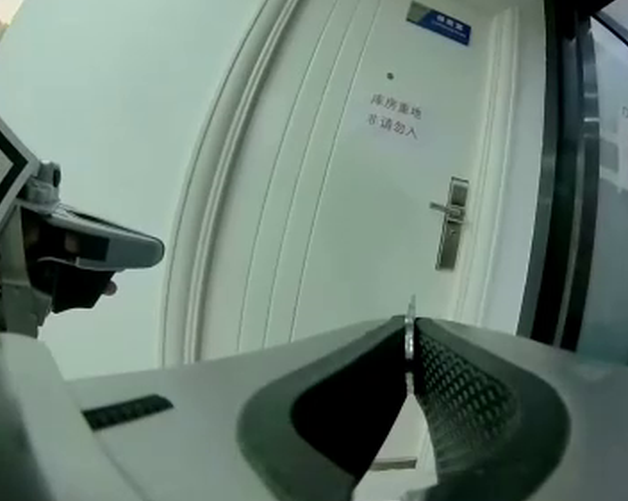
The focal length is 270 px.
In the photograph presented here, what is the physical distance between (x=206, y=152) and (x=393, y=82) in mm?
661

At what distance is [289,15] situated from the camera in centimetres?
76.7

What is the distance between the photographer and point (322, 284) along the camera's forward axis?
2.887 feet

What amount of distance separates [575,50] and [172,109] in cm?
163.7

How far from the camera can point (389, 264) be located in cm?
87.0

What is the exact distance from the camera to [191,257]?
84.4cm

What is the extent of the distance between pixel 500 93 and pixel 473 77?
0.130 meters

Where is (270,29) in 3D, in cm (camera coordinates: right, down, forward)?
(-20.4, -72.4, 76.3)

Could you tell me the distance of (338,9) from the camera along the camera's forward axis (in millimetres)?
775

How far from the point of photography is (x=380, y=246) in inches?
34.02

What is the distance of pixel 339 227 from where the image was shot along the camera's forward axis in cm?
85.9

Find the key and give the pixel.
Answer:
(409,327)

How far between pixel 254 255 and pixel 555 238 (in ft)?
3.481

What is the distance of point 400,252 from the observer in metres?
0.865

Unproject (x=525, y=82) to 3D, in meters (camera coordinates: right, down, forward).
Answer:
(0.855, -0.700, 0.747)
